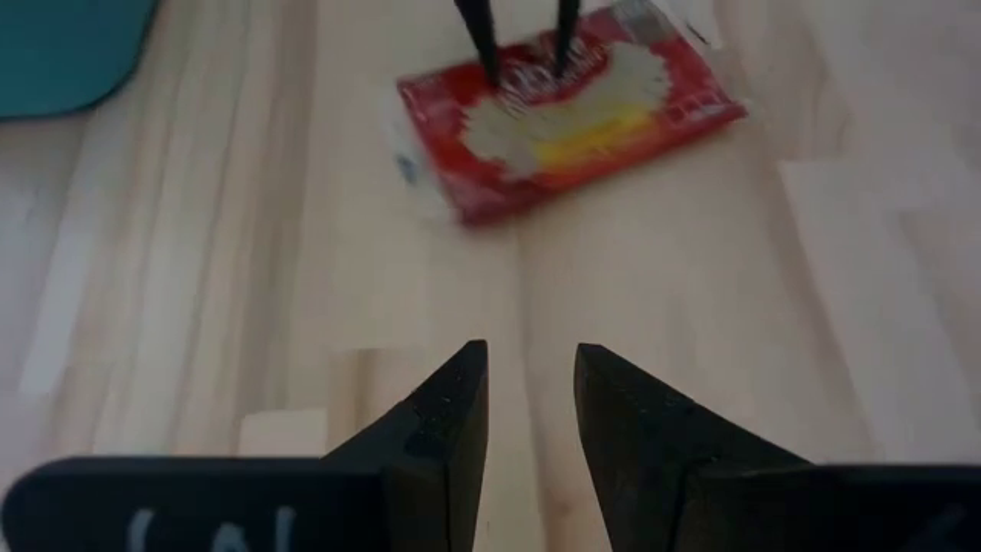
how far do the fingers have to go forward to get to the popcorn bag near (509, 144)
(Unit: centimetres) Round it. 17 cm
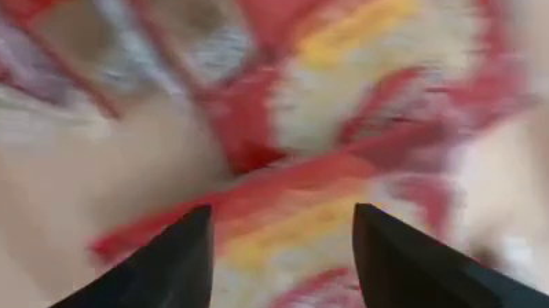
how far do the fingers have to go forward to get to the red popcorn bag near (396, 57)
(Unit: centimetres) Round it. 11 cm
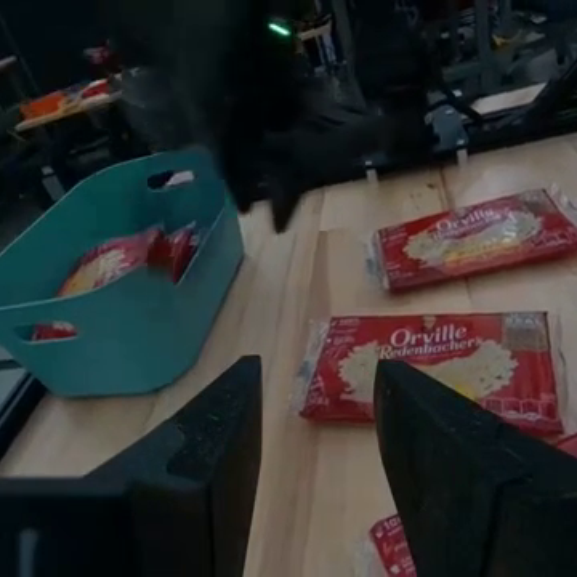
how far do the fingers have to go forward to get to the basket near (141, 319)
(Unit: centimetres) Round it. 26 cm
